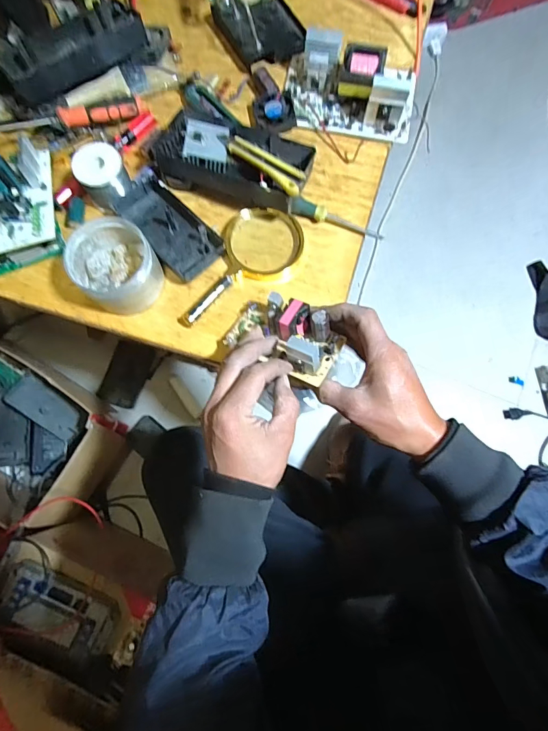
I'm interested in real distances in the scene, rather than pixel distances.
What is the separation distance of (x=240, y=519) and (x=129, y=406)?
687 mm

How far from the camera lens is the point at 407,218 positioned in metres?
1.069

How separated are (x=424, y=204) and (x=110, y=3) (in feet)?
2.764

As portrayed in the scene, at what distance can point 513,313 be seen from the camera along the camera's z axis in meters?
1.013

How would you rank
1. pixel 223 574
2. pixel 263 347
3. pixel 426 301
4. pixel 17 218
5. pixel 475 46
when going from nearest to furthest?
pixel 223 574 < pixel 263 347 < pixel 17 218 < pixel 426 301 < pixel 475 46

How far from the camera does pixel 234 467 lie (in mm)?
334

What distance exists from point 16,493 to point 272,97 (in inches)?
33.78

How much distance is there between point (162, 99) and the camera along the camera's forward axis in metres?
0.507

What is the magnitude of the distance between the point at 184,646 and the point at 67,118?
553 millimetres

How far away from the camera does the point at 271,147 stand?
45.6cm

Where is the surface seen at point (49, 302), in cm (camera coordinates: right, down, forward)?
(-25.2, -7.1, 44.3)

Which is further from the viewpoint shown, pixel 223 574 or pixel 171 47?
pixel 171 47

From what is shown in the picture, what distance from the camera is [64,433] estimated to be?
82.1cm

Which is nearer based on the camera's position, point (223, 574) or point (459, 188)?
point (223, 574)

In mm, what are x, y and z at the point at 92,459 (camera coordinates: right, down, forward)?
(-356, 184, 774)

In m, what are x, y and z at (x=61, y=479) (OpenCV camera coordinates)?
(-0.390, 0.210, 0.725)

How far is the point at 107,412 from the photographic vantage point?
0.845m

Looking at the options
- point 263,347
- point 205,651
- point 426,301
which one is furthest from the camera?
point 426,301

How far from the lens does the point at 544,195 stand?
3.584ft

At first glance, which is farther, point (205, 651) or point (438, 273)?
point (438, 273)

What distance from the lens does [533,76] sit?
1159mm

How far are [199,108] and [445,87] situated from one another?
100.9 cm

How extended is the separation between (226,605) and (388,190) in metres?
1.072
